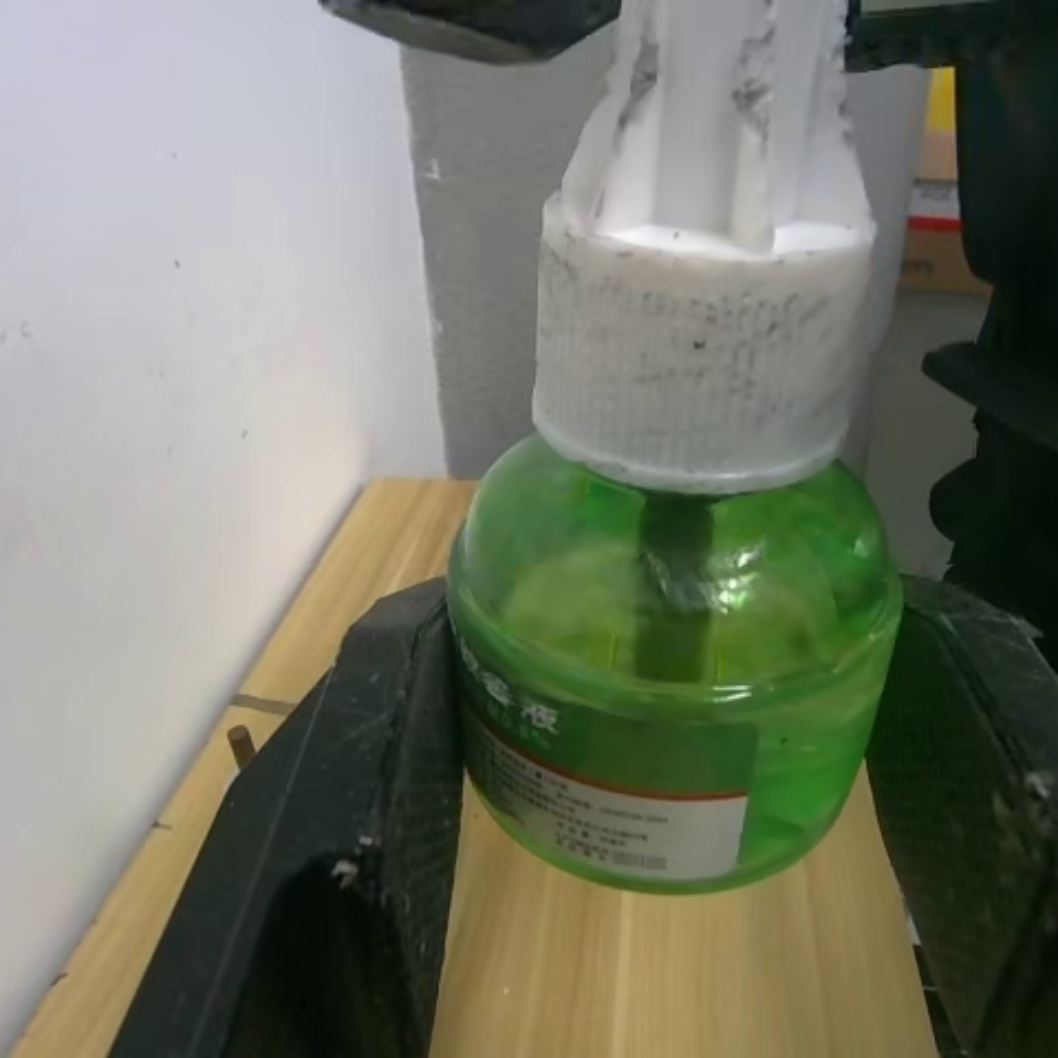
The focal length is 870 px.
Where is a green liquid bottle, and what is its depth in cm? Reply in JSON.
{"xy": [609, 662], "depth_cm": 6.7}
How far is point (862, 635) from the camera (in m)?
0.071
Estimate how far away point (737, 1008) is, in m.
0.274
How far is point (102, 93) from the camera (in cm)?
30.9
